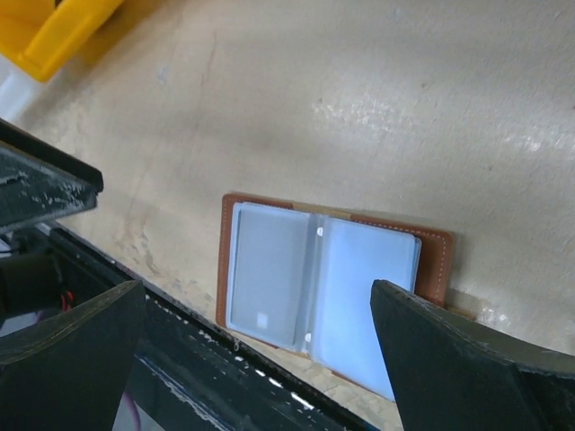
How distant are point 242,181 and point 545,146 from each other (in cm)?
18.0

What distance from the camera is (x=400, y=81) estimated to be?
222mm

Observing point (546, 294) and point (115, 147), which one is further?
point (115, 147)

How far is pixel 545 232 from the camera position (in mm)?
194

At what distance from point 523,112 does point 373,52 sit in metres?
0.085

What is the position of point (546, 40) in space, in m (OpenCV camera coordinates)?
(0.119, -0.081, 0.188)

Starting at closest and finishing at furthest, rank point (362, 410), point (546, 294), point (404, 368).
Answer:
point (404, 368) → point (546, 294) → point (362, 410)

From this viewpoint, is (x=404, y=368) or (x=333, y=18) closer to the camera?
(x=404, y=368)

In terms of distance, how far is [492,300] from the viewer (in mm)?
208

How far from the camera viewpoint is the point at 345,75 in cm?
23.8

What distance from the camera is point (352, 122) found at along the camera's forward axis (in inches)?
9.37

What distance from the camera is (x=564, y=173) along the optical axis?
0.189 metres

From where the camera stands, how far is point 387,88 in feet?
0.742

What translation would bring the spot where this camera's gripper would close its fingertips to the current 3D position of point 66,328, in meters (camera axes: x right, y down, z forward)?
(-0.039, -0.002, -0.061)

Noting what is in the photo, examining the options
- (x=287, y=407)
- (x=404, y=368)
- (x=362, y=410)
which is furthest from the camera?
(x=287, y=407)

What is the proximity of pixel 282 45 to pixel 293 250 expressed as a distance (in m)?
0.135

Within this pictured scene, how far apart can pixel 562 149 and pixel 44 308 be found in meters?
0.445

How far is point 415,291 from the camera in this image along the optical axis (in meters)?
0.216

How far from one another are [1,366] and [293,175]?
213 millimetres

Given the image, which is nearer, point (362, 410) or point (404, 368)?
point (404, 368)

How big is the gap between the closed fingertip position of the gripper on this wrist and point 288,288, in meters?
0.114

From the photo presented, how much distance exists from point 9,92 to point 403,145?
377 millimetres

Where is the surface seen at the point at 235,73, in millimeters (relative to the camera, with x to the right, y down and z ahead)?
(-37, -102, 278)

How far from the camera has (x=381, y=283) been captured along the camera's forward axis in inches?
5.46

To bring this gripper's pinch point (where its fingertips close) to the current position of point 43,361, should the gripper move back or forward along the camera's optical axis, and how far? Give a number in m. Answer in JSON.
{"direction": "back", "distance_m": 0.073}

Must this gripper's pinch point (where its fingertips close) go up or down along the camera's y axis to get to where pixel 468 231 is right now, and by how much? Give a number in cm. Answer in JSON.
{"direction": "up", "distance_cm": 2.0}

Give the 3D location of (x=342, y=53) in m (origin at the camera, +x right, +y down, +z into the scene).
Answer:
(0.033, -0.097, 0.237)
